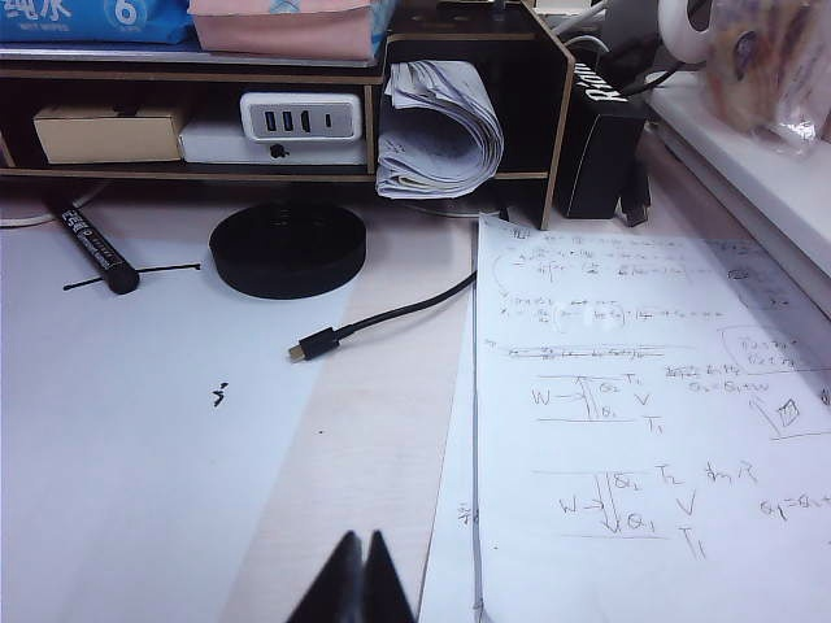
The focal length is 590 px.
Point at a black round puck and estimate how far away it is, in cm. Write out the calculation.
Pixel: (292, 249)
Opposite edges: (210, 250), (365, 250)
Size in pixels = 365 - 210 = 155 px
Actual size ≈ 9.6 cm
Depth = focal length × actual size / size in pixels = 590 × 9.6 / 155 = 36.5 cm
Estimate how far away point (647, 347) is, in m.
0.33
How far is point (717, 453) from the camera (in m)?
0.27
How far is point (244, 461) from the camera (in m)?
0.26
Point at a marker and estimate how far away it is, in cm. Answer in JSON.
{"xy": [117, 271], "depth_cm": 35.6}
